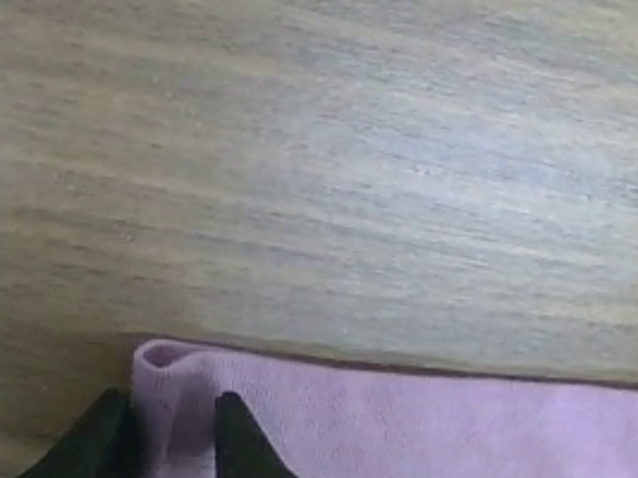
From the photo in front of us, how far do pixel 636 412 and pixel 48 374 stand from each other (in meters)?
0.104

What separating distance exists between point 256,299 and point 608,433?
6.9 cm

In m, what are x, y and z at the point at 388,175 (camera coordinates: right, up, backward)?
(0.011, 0.010, -0.154)

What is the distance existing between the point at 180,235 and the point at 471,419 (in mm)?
60

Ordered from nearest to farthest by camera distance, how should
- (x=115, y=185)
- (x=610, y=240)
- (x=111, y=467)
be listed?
(x=111, y=467), (x=115, y=185), (x=610, y=240)

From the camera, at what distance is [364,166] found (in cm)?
15.2

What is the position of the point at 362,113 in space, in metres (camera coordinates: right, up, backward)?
(0.006, 0.020, -0.151)

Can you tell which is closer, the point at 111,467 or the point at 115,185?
the point at 111,467

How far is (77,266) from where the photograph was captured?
0.141 m

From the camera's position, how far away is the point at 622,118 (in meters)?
0.165

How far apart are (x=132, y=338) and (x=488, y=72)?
0.233 feet

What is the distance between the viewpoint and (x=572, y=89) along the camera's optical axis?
16.1 cm

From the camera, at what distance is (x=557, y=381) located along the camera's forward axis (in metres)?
0.171

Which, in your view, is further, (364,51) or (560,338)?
(560,338)

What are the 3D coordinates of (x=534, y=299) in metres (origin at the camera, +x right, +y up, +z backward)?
(0.037, -0.011, -0.166)

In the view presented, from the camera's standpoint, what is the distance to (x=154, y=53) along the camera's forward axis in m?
0.139

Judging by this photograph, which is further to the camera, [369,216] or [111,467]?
[369,216]

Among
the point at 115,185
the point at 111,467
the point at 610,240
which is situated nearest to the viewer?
the point at 111,467

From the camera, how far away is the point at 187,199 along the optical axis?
14.5 centimetres

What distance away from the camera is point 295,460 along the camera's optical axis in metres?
0.154

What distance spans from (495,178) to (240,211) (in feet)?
0.143

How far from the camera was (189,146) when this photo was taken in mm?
143

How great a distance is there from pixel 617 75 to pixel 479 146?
0.027m
